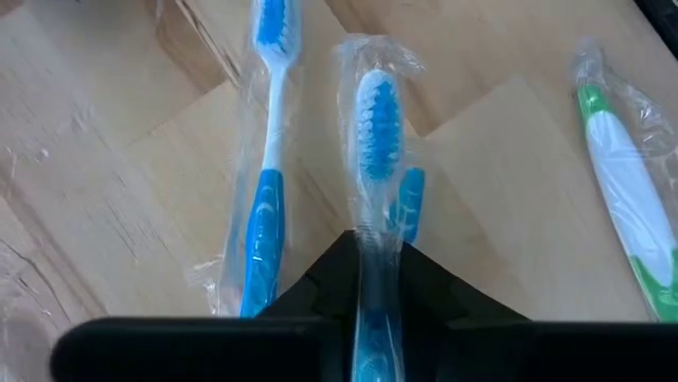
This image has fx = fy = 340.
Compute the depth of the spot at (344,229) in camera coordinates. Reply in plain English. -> Its depth is about 12.0 cm.
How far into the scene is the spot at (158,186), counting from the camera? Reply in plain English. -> I'd estimate 11.9 cm.
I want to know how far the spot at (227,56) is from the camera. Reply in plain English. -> Roughly 12.1 cm.
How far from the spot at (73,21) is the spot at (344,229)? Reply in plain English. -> They're about 12.1 cm apart.
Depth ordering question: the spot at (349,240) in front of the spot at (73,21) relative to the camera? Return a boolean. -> True
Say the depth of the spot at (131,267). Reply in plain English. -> About 11.8 cm from the camera.
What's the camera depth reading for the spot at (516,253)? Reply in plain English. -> 12.0 cm or so.
